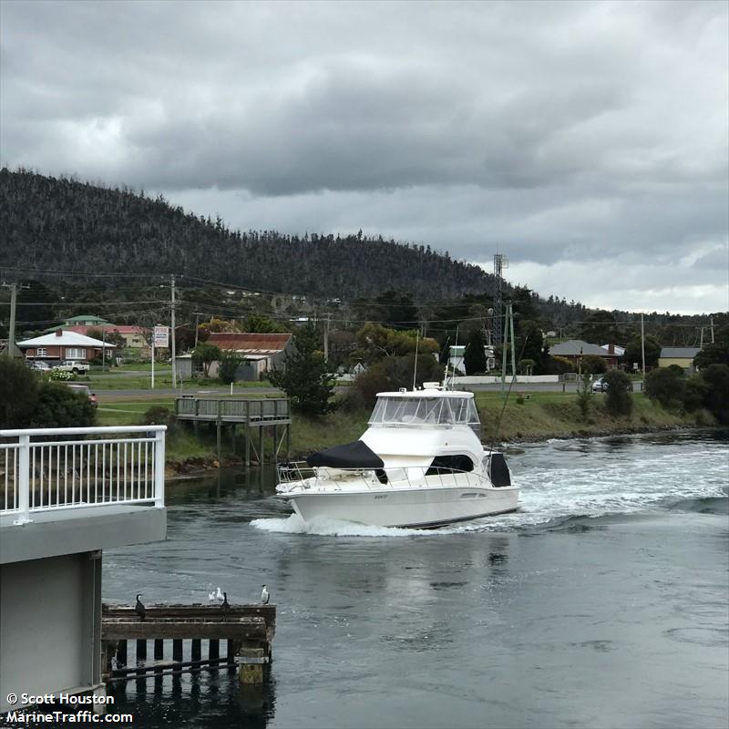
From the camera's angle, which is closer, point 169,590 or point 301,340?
point 169,590

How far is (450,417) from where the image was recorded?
39.3 metres

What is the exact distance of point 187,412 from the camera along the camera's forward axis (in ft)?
183

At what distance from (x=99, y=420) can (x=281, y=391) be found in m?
23.4

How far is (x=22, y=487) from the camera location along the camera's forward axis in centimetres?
1006

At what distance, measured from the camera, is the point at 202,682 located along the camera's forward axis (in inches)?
763

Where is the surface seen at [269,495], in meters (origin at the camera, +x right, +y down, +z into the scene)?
(-4.01, 5.51, 44.12)

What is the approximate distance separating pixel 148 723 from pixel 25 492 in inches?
343

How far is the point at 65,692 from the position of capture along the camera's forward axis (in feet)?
34.2

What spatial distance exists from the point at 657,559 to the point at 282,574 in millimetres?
11212

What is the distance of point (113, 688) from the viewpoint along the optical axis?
18.8 metres

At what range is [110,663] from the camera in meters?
19.0

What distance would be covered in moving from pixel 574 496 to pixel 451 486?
996 centimetres

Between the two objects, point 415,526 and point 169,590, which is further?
point 415,526

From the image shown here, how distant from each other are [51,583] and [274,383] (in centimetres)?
5507

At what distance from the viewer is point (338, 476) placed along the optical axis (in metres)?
35.8

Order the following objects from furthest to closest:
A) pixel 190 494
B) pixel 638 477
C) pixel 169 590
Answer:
pixel 638 477
pixel 190 494
pixel 169 590

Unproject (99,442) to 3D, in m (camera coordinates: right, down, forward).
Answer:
(-2.88, 0.85, 11.38)

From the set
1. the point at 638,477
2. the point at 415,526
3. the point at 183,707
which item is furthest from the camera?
the point at 638,477

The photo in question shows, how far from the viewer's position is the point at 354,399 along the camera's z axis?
225 feet

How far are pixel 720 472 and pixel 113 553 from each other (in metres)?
36.4

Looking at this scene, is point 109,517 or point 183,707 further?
point 183,707

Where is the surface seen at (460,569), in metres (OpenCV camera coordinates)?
(2.66, 5.69, 29.02)
